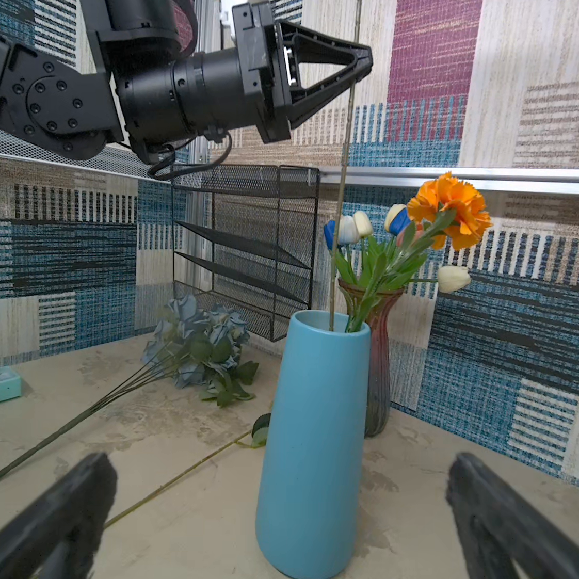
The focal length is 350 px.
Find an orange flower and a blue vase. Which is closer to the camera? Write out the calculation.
Orange flower: pixel (446, 193), depth ≈ 33.1 cm
Blue vase: pixel (311, 468), depth ≈ 29.4 cm
Depths: 29.4 < 33.1
Answer: blue vase
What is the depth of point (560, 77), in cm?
47.5
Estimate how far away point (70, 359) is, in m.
0.676
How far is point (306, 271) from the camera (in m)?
0.745
